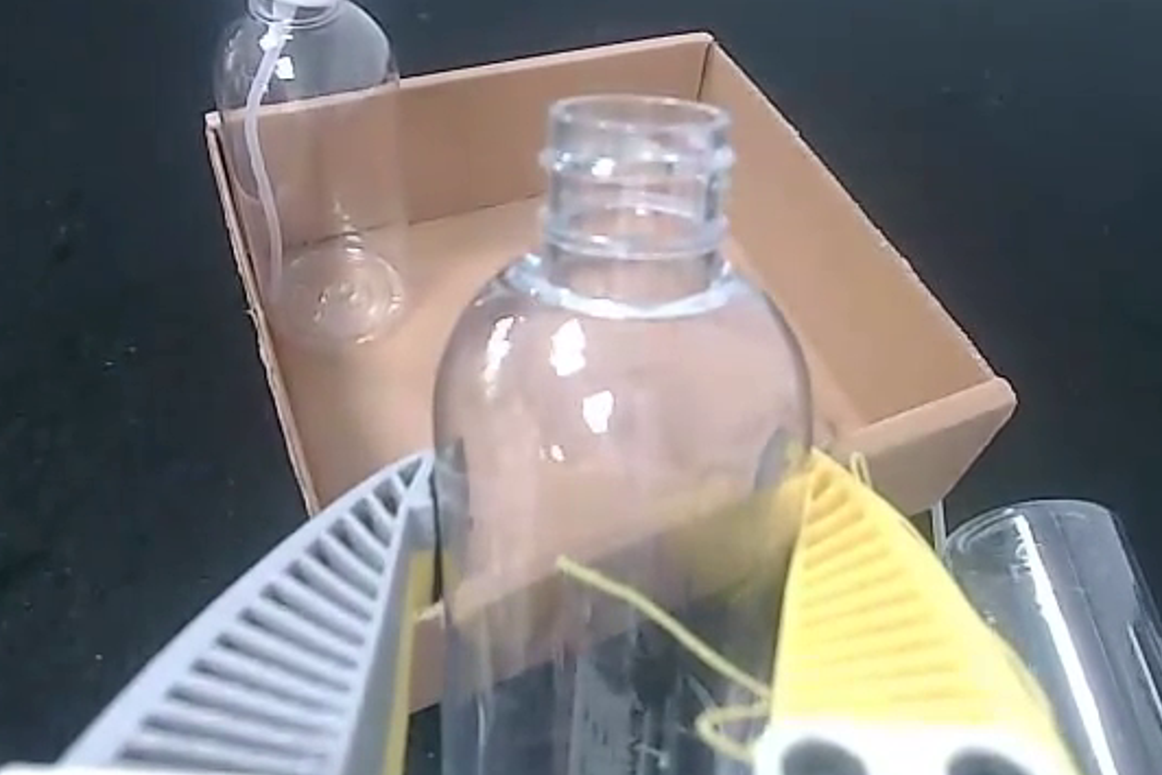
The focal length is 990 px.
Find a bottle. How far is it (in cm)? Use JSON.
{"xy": [306, 66], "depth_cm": 20.7}
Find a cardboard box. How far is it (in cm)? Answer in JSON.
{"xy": [370, 398], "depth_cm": 27.7}
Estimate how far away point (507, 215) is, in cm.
31.9
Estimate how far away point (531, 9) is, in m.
0.413
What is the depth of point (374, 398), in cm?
27.7
